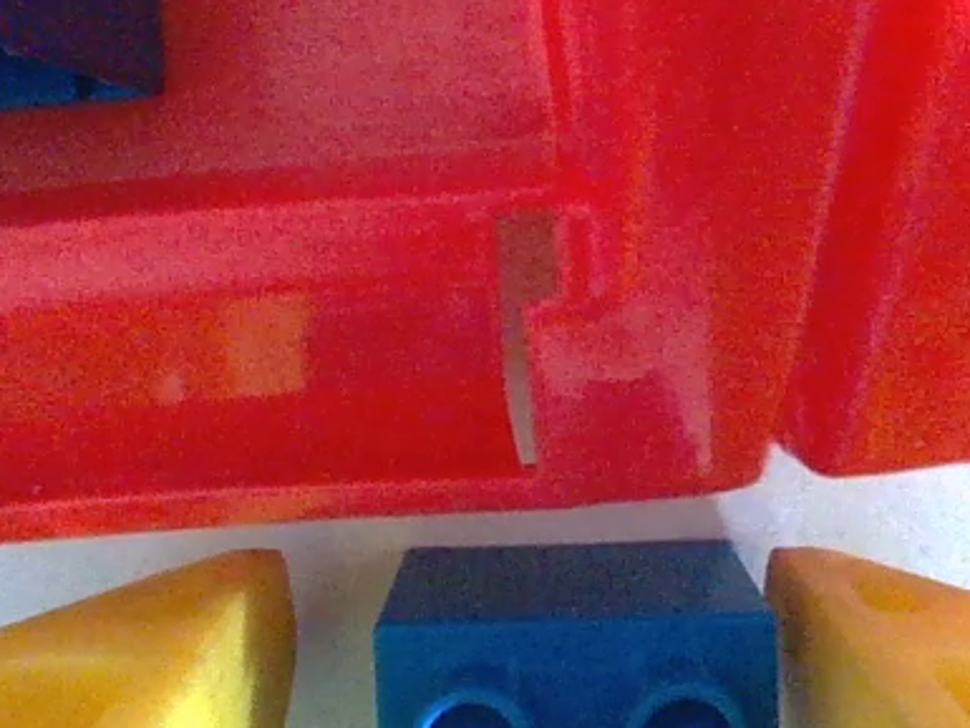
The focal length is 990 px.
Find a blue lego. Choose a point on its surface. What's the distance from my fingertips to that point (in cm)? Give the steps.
Where the fingertips would meet: pixel (525, 604), depth: about 9.3 cm
Blue lego: pixel (568, 686), depth: about 7.6 cm
Forward = object depth - fingertip depth = 7.6 - 9.3 = -1.7 cm
Right of the fingertips: about 0.3 cm
Down from the fingertips: about 0.0 cm
Straight-line distance = sqrt(forward^2 + right^2 + down^2) = sqrt((-1.7)^2 + 0.3^2 + 0.0^2) = 1.7 cm
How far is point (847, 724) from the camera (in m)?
0.072
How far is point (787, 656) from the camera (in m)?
0.087
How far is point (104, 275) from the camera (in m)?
0.053
